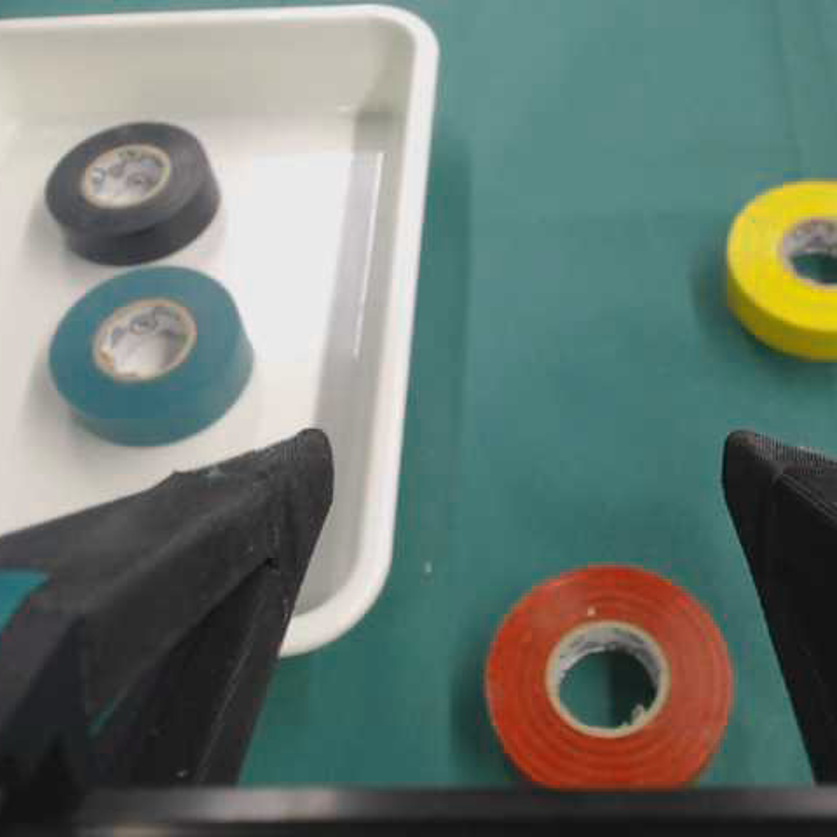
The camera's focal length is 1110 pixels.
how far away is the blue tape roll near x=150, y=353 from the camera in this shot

430 mm

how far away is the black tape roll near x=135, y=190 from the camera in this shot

469 mm

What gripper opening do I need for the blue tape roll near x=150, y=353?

69 mm

